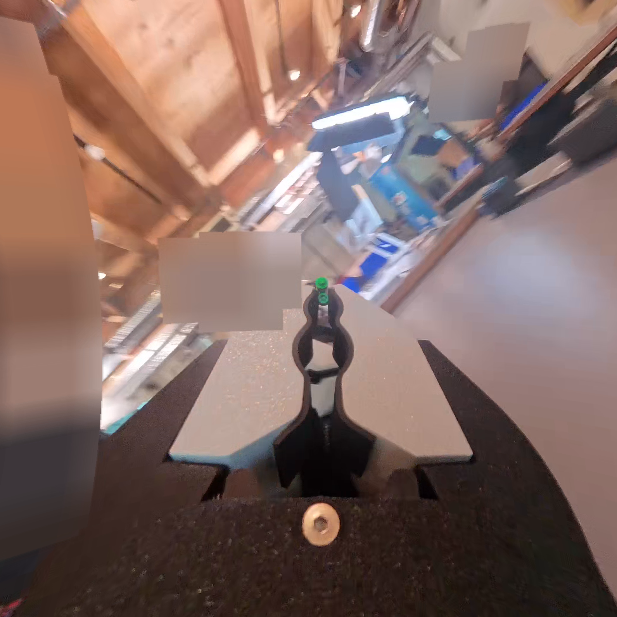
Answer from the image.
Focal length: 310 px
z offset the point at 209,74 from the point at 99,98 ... 0.6 m
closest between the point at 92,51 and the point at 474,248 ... the point at 474,248
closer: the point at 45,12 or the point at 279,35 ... the point at 45,12
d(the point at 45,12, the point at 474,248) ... 2.9 m
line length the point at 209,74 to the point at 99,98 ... 1.2 m
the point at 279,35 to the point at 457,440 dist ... 4.9 m
